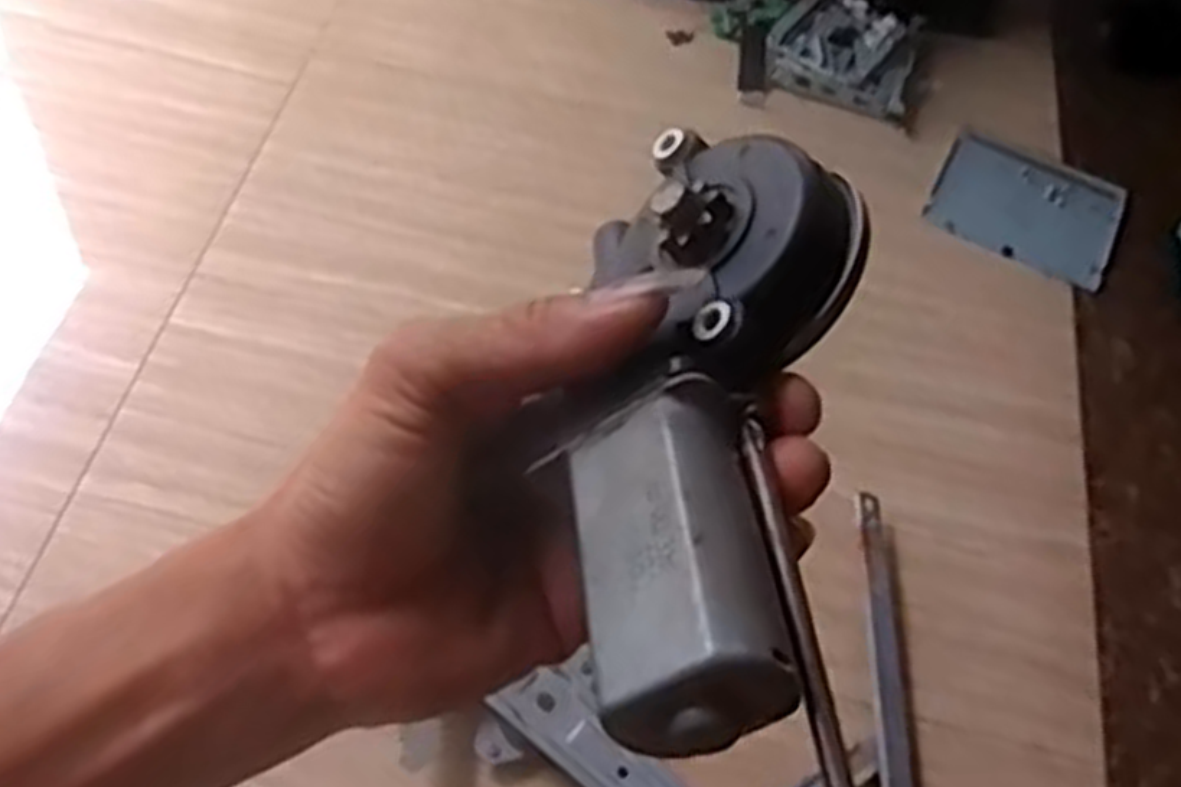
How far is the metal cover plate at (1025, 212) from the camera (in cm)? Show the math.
Opposite edges: (937, 174), (1115, 246)
Actual size ≈ 19.9 cm
Apparent size = sqrt((1115 - 937)^2 + (246 - 174)^2) = 192 px
Focal length ≈ 1150 px
Distance from the camera = focal length * actual size / apparent size = 1150 * 19.9 / 192 = 119.2 cm
